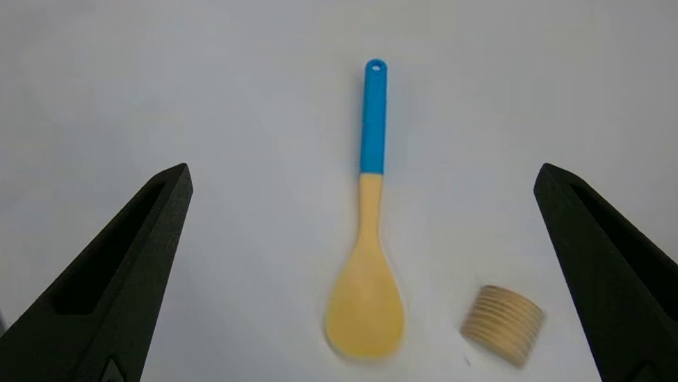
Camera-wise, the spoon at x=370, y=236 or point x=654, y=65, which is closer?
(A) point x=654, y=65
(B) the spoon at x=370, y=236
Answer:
(B) the spoon at x=370, y=236
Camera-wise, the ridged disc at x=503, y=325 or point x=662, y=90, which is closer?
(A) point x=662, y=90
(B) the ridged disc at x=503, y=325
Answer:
(B) the ridged disc at x=503, y=325
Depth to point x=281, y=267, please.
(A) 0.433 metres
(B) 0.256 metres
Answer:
(B) 0.256 metres
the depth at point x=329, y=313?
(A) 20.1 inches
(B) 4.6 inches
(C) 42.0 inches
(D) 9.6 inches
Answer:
(D) 9.6 inches
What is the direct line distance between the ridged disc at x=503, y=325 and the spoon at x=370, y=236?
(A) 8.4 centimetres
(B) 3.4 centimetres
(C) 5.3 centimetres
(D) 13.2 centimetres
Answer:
(A) 8.4 centimetres
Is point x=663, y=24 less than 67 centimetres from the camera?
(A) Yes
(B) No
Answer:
(A) Yes
